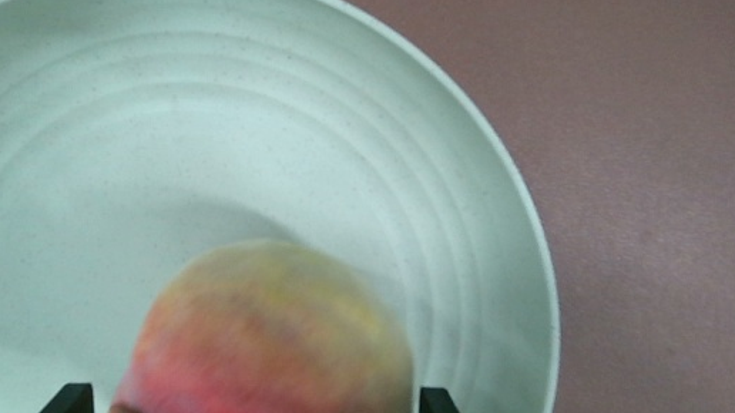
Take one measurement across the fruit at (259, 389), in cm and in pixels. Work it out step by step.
Physical size ≈ 8.3 cm
Endpoints: (118, 389), (410, 389)
Apparent size = 410 − 118 = 292 px
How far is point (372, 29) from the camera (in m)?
0.167
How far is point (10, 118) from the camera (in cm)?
17.5
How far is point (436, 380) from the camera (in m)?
0.183
